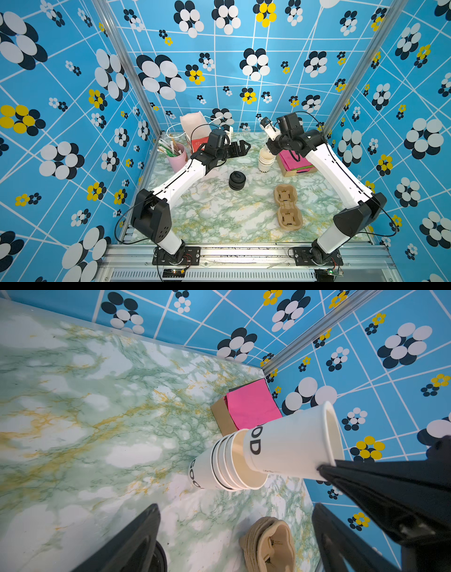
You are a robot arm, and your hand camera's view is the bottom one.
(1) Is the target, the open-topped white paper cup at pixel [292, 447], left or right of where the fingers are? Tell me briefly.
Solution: Right, that's it.
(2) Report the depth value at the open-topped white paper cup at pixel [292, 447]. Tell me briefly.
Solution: The depth is 166 mm.
